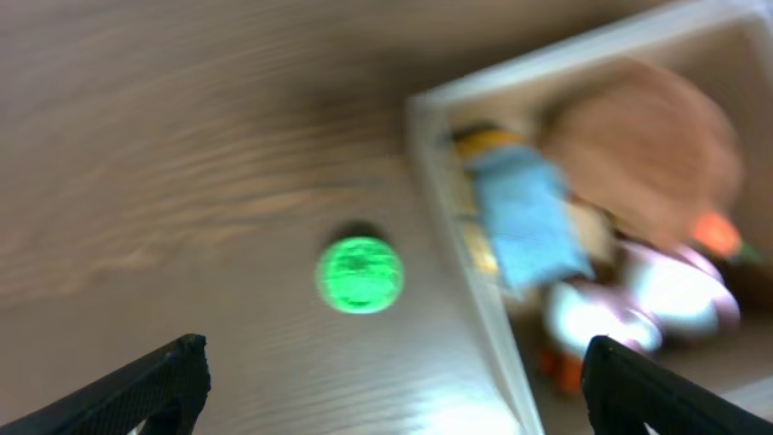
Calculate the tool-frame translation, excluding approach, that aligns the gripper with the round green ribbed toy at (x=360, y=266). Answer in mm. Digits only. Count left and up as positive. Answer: 20, -75
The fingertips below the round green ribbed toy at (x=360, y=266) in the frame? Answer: yes
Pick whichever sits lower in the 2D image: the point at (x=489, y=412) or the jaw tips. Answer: the point at (x=489, y=412)
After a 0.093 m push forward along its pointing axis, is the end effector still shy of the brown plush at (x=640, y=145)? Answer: yes
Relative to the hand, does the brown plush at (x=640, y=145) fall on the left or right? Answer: right
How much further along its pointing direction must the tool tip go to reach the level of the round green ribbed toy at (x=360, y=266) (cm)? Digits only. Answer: 15.6
